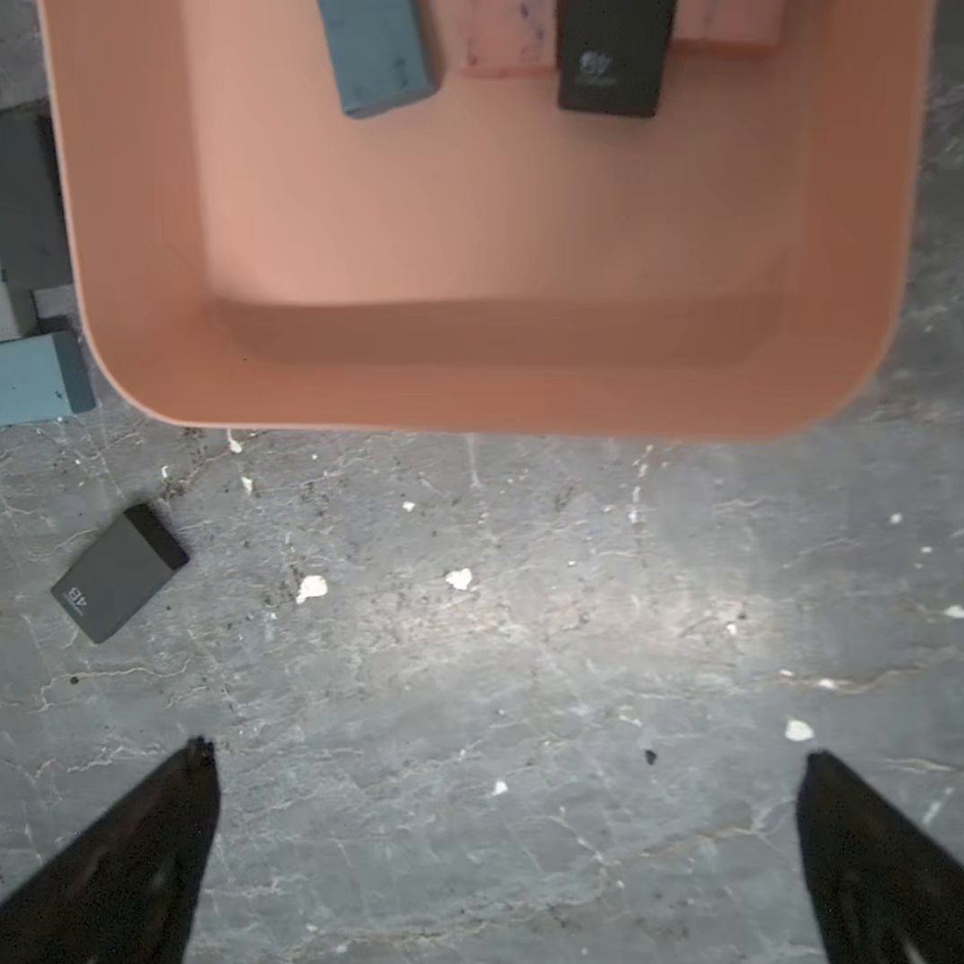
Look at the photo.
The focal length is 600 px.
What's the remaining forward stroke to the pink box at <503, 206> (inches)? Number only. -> 4.6
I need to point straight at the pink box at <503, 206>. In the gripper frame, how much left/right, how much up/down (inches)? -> 0.2 left, then 2.6 up
